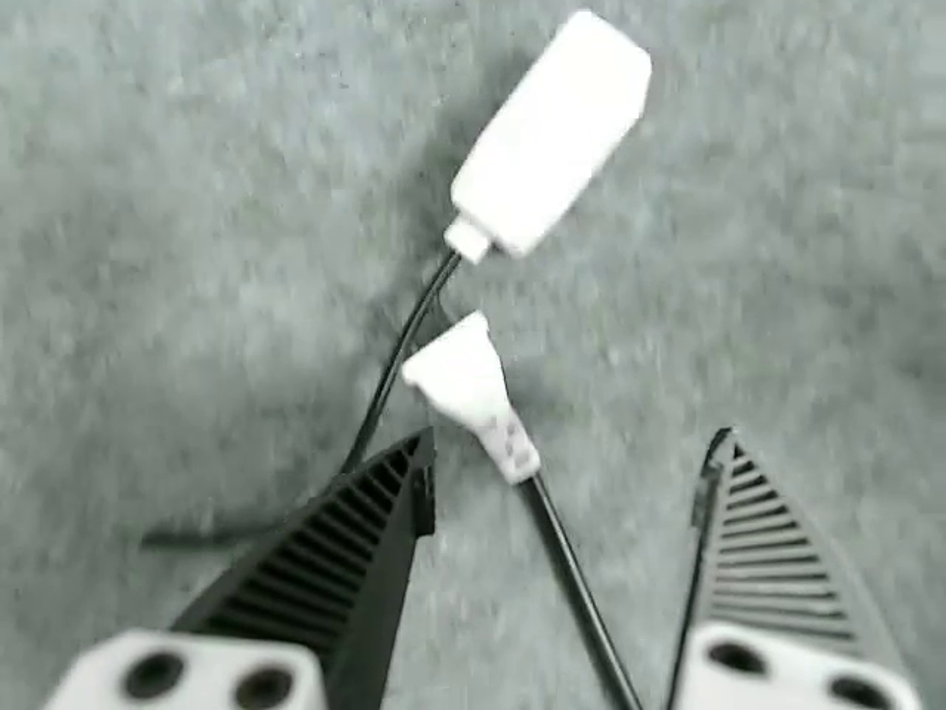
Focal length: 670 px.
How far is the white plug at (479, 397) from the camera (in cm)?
17.0
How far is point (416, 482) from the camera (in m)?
0.124
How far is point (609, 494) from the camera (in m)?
0.165
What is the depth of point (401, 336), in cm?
17.3
